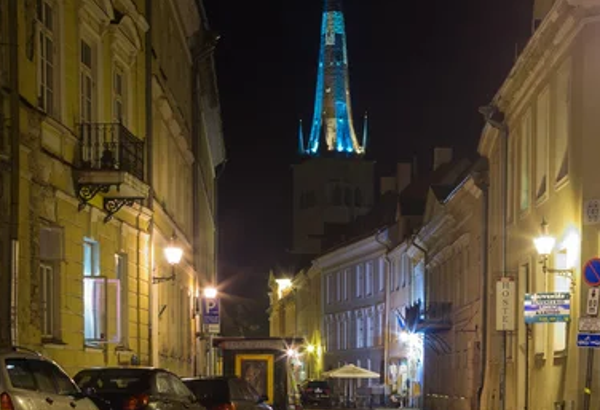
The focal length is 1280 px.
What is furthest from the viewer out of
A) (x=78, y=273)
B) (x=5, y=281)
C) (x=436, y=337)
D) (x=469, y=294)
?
(x=436, y=337)

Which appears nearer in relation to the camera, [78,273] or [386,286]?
[78,273]

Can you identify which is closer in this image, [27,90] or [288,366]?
[27,90]

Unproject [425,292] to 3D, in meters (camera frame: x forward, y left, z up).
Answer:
(58.28, -5.70, -3.99)

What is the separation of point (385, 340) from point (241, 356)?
127ft

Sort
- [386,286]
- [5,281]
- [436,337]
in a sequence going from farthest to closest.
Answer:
[386,286] → [436,337] → [5,281]

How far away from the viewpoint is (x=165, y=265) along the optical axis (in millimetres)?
34636

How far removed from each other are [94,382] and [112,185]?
17.4 ft

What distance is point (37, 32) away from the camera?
21396 millimetres

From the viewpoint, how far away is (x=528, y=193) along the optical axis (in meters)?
33.7

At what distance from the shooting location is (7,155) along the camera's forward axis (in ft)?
65.0

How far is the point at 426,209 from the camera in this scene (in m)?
58.4

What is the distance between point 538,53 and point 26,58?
14714 mm

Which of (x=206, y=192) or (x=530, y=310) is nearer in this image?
(x=530, y=310)

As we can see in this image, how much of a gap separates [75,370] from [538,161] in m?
14.0

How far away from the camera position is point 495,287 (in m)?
35.9

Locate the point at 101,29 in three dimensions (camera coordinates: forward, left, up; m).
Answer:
(26.14, 4.03, 3.56)

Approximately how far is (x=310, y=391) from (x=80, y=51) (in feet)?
157

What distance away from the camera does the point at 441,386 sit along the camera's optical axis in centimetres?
5183

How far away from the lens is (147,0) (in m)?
30.9

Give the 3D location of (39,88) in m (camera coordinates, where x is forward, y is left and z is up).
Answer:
(21.78, 4.40, 1.97)

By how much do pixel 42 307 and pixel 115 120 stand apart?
22.3 feet

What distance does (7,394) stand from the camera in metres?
15.3
